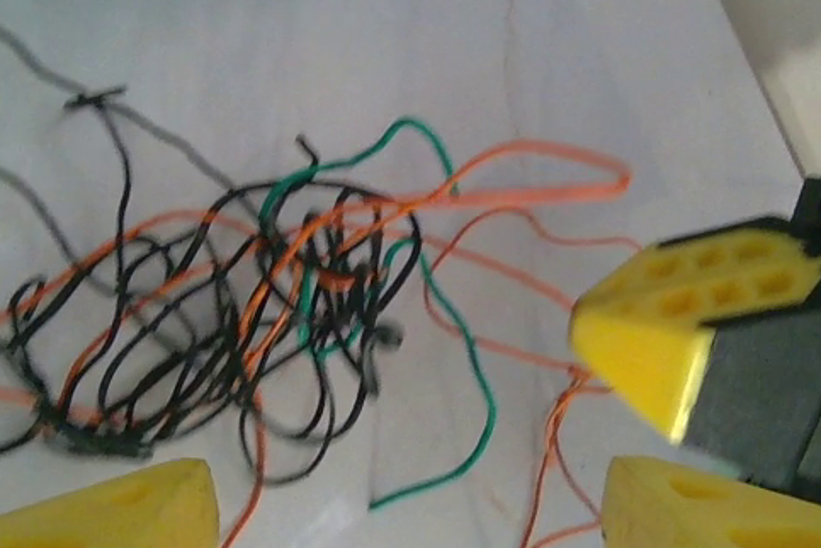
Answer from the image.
Q1. Where's the knot near x=228, y=329 relative to the claw, left or right? Use a full sentence.
A1. Relative to the end effector, the knot near x=228, y=329 falls on the left.

Q2. What is the projected distance from the fingertips to the knot near x=228, y=329 along the approach direction? Use a full sentence.
A2. Only counting the approach direction, the knot near x=228, y=329 is forward of the fingertip plane by 10.5 cm.

